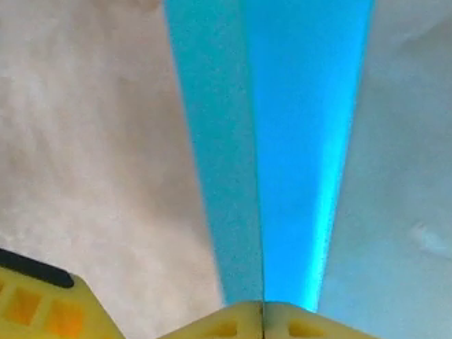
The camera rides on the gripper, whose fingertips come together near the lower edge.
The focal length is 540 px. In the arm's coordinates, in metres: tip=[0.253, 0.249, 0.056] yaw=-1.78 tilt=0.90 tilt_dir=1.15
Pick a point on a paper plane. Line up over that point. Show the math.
Paper plane: at (278, 107)
Going straight down, the gripper lands at: (427, 242)
Gap right in the picture ≈ -0.040 m
Gap up in the picture ≈ 0.026 m
Picture right, in the arm's axes = (cos(yaw), sin(yaw)) = (cos(-1.78), sin(-1.78)) = (-0.208, -0.978)
Picture up, in the arm's axes = (-sin(yaw), cos(yaw)) = (0.978, -0.208)
Move = gap right * picture right + gap up * picture up = -0.040 * (-0.208, -0.978) + 0.026 * (0.978, -0.208) = (0.034, 0.034) m
New position = tip + move = (0.253, 0.249) + (0.034, 0.034) = (0.287, 0.283) m
Length of the move = sqrt(0.034^2 + 0.034^2) = 0.048 m
Lined up before moving (within 0.02 m)? 0.048 >= 0.02, so no
